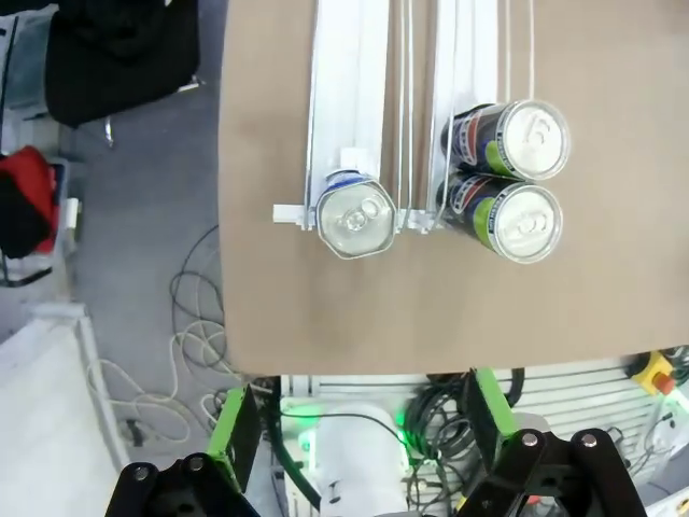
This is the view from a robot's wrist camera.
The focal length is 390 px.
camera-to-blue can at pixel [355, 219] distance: 24.2 cm
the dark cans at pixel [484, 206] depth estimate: 25.7 cm
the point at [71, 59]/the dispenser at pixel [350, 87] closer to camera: the dispenser at pixel [350, 87]
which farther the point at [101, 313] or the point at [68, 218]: the point at [101, 313]
